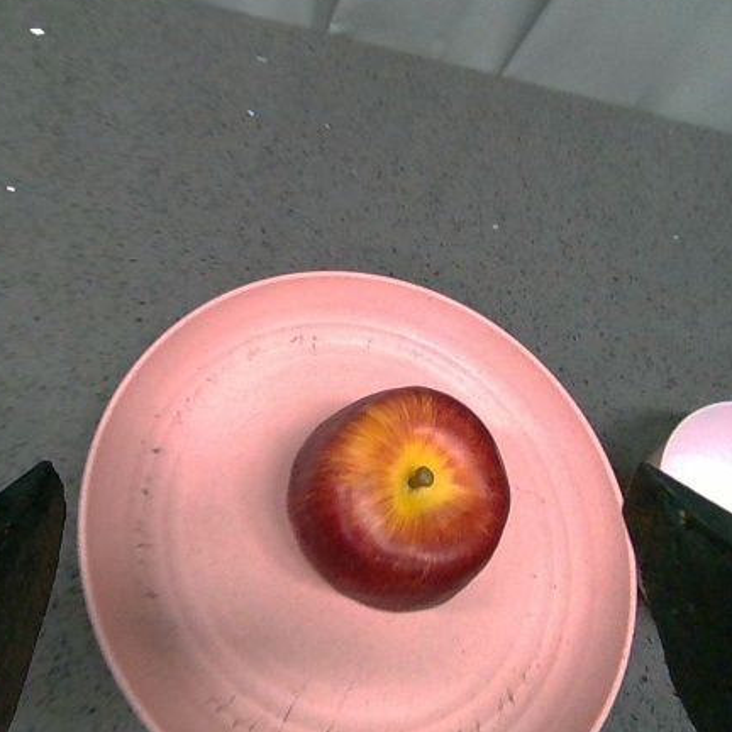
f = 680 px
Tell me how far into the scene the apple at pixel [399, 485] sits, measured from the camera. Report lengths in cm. 22.5 cm or so.
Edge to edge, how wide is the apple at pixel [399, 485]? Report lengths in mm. Looks like 76 mm.
